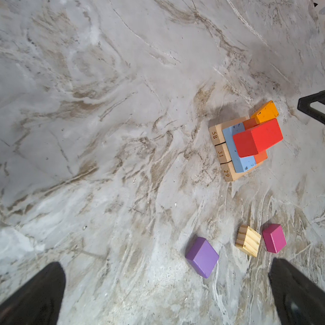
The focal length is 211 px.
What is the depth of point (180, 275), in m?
0.243
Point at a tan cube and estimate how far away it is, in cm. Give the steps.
Location: (248, 239)
Edge pixels: (236, 237), (259, 243)
Size in the image = sqrt((259 - 236)^2 + (243 - 237)^2) = 24 px
True size: about 3.4 cm
Depth = focal length * true size / size in the image = 211 * 3.4 / 24 = 29.9 cm
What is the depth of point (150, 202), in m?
0.237
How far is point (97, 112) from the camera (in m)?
0.222
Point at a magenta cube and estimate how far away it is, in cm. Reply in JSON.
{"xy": [273, 237], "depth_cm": 31.4}
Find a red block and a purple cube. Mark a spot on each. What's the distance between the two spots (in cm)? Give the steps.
Red block: at (258, 137), depth: about 25.9 cm
Purple cube: at (202, 256), depth: about 24.4 cm
Offset in the image plane: about 14.8 cm
Depth offset = 25.9 - 24.4 = 1.5 cm
Total distance = sqrt(offset in the image plane^2 + depth offset^2) = sqrt(14.8^2 + 1.5^2) = 14.9 cm
